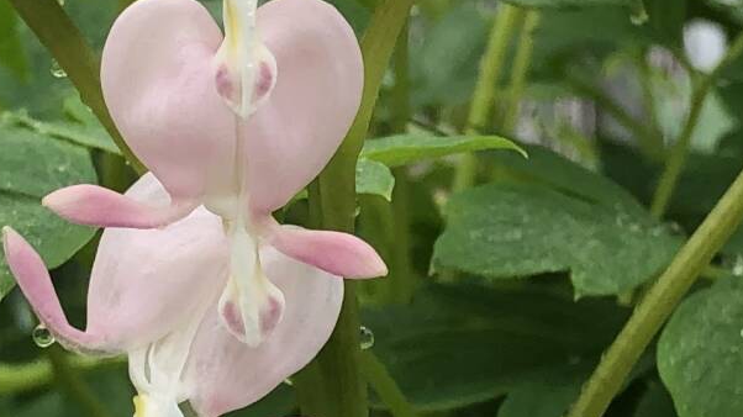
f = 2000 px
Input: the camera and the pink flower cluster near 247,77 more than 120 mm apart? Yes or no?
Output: Yes.
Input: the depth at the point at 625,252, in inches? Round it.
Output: 9 in.
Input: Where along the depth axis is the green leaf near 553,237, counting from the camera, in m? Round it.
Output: 0.24 m.
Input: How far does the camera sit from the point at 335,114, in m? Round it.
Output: 0.17 m.
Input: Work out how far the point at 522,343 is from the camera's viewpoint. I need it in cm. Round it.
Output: 25 cm.
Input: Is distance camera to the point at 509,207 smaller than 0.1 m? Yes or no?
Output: No.
